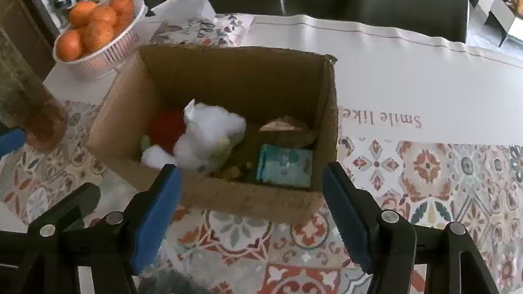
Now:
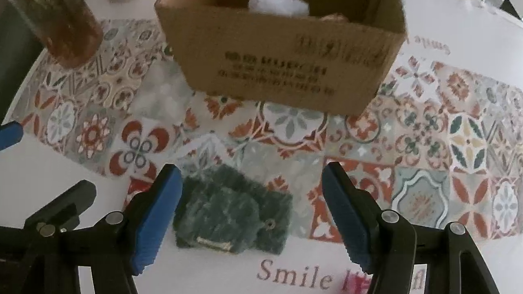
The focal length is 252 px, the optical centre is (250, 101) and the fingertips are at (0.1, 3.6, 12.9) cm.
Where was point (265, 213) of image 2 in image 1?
out of view
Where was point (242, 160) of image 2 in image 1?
[190, 265]
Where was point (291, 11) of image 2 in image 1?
[224, 131]
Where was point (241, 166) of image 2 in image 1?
[190, 270]
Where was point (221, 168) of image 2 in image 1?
[171, 272]
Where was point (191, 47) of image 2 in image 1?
[128, 167]
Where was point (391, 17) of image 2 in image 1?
[329, 137]
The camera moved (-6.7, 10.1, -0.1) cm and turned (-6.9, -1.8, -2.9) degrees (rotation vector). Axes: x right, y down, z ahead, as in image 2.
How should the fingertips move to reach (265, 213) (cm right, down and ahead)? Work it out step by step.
Match in image 1: out of view, so can't triangulate
Depth ≈ 23.9 cm
Right of the camera ≈ 1.5 cm
Down from the camera ≈ 11.5 cm
Offset = (right, down, depth) - fingertips = (1.5, 11.5, 23.9) - (0.1, 3.6, 12.9) = (1.4, 7.9, 11.0) cm
Between the fingers? no
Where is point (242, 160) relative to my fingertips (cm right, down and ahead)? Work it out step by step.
Match in image 1: (190, 265)
Lens distortion: too large to triangulate
Depth ≈ 29.2 cm
Right of the camera ≈ -0.9 cm
Down from the camera ≈ 7.1 cm
Offset = (right, down, depth) - fingertips = (-0.9, 7.1, 29.2) - (0.1, 3.6, 12.9) = (-1.0, 3.5, 16.3) cm
Between the fingers? no
